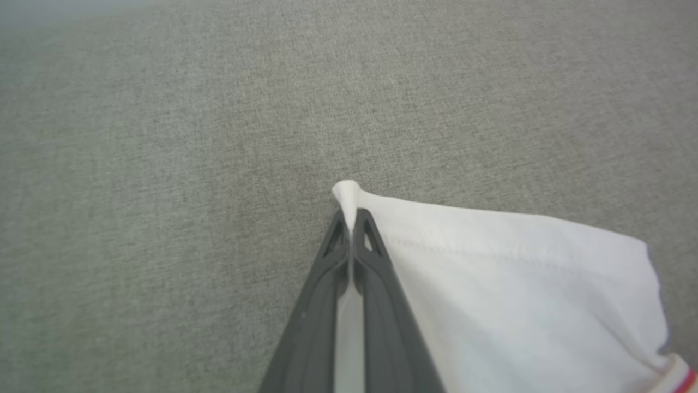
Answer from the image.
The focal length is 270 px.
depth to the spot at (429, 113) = 11 centimeters.
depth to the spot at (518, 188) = 10 centimeters.
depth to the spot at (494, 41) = 12 centimeters.
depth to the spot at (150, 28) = 13 centimeters.
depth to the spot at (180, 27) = 13 centimeters.
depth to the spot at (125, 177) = 10 centimeters.
